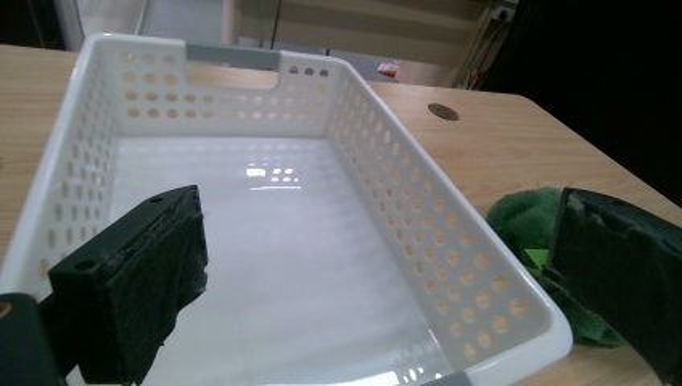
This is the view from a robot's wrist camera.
1. How far is the spot at pixel (314, 58) away from the spot at pixel (402, 142)?
A. 8.2 in
B. 5.2 in
C. 12.8 in
D. 20.1 in
B.
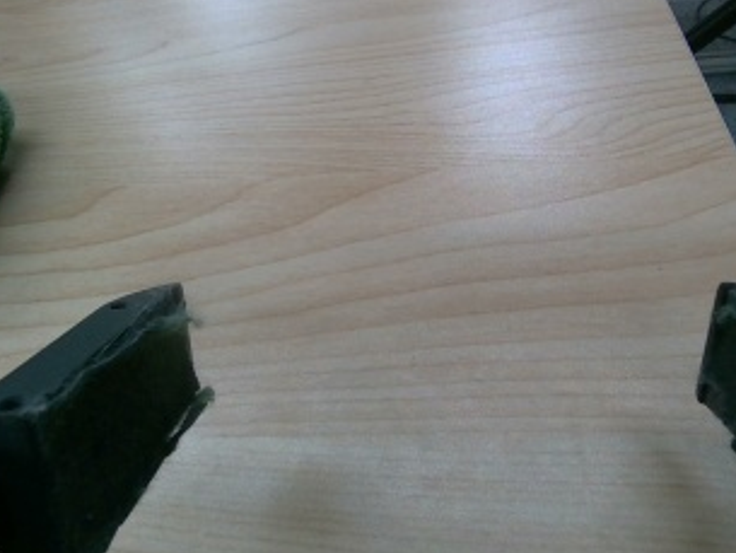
2. How far is the spot at pixel (348, 107) away from the spot at pixel (331, 228)?
A. 0.8 in
B. 1.3 in
C. 2.3 in
C.
